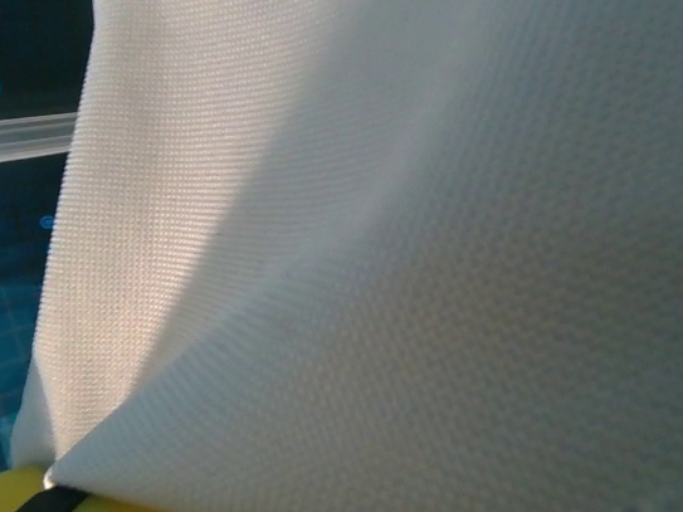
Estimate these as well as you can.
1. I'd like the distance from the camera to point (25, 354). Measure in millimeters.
622mm
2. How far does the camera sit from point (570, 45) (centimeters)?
6.0cm
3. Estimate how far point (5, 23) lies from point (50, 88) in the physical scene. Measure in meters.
0.129m
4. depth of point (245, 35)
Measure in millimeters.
95mm
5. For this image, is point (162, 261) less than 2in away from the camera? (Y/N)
N
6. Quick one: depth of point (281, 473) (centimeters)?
5.6cm
